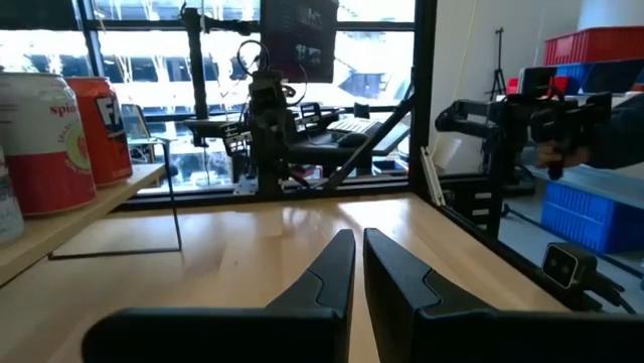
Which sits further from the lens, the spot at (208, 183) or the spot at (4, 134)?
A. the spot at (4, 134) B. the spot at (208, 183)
B.
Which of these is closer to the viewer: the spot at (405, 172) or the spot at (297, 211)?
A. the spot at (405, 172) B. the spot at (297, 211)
B.
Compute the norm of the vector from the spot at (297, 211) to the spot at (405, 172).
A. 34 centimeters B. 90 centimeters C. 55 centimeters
A.
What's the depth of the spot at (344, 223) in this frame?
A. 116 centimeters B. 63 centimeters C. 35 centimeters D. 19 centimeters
B.
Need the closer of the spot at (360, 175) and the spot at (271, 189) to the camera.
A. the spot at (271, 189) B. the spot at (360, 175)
A.
